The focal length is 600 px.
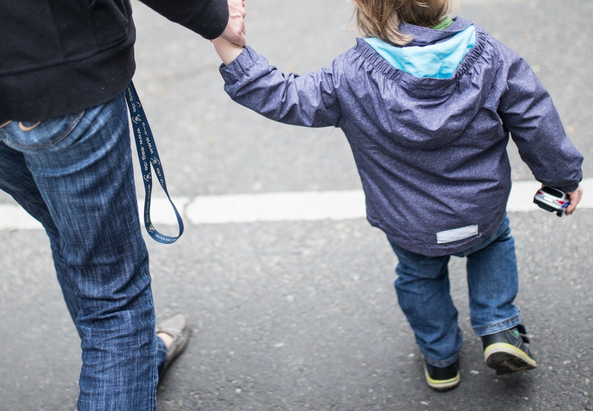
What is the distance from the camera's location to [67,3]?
4.27ft

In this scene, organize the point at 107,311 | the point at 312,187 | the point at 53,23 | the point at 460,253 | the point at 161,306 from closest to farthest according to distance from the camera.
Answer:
the point at 53,23 → the point at 107,311 → the point at 460,253 → the point at 161,306 → the point at 312,187

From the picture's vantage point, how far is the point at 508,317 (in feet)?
6.60

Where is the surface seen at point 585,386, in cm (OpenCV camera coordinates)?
(98, 61, 204)

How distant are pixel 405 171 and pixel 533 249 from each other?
1225 mm

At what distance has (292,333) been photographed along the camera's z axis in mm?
2444

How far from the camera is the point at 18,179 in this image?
1.66m

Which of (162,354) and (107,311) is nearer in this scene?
(107,311)

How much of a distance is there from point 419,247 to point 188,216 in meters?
1.62

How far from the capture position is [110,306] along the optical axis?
5.16ft

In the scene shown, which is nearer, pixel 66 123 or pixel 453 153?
pixel 66 123

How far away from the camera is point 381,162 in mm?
1772

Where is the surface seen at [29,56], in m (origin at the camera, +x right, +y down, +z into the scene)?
(-0.57, -0.32, 1.30)

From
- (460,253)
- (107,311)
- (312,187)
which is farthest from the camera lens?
(312,187)

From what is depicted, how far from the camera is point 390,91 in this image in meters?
1.60

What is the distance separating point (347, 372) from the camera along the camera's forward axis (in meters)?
2.24

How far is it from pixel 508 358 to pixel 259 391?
2.90 feet

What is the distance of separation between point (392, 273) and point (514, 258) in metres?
0.71

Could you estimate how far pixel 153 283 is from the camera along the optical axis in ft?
9.16

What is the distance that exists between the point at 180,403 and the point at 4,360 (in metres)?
0.81

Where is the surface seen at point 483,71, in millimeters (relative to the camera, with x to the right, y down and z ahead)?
(494, -353, 1594)

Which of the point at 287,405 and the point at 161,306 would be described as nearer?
the point at 287,405

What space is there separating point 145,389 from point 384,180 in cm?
90
